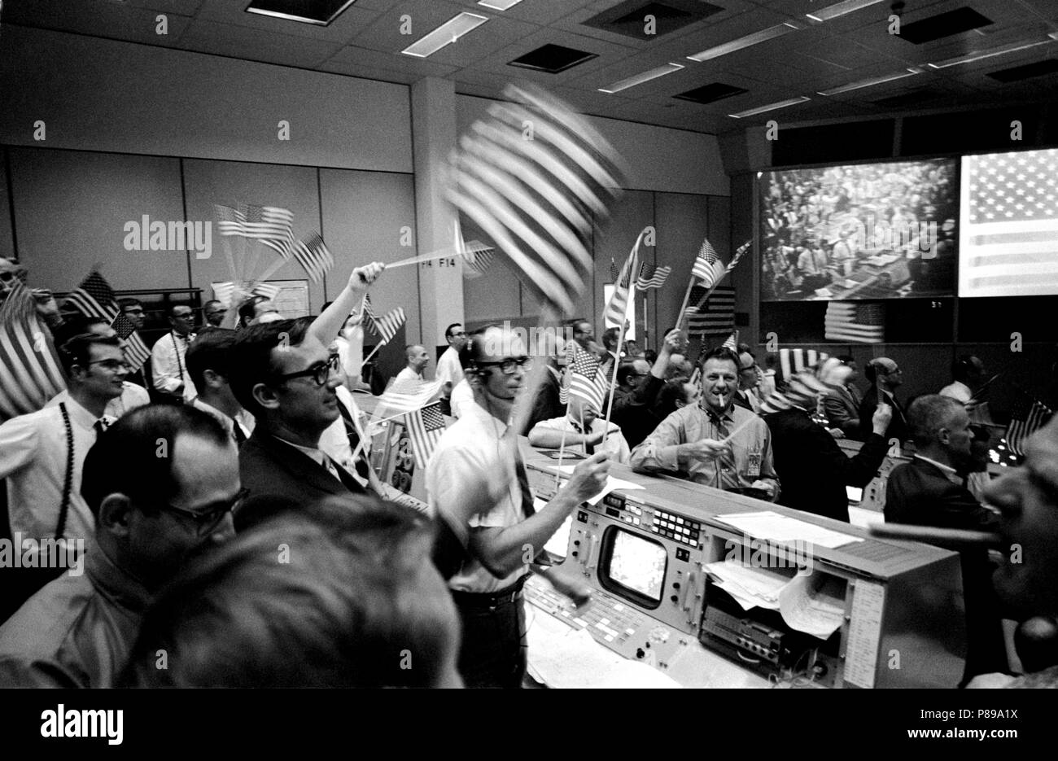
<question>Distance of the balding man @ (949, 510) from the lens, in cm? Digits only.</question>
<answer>213</answer>
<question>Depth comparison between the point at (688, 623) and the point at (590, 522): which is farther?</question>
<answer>point at (590, 522)</answer>
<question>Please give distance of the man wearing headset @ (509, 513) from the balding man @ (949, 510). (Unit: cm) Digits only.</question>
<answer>134</answer>
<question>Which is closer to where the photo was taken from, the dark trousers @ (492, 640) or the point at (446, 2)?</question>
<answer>dark trousers @ (492, 640)</answer>
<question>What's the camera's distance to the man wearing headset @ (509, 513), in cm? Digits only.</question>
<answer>198</answer>
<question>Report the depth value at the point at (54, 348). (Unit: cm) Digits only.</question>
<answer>193</answer>
